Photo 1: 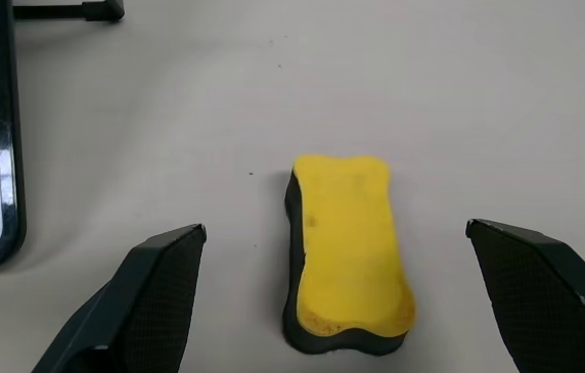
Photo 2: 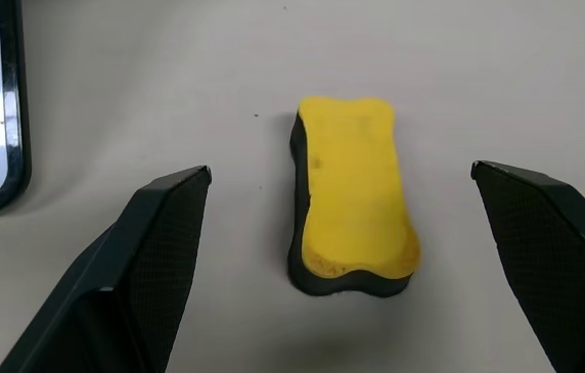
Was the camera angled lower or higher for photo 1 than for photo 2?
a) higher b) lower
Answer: a)
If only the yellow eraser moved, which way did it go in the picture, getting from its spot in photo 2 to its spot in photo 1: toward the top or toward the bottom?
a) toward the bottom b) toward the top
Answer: a)
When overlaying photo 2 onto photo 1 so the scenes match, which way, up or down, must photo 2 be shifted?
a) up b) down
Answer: b)
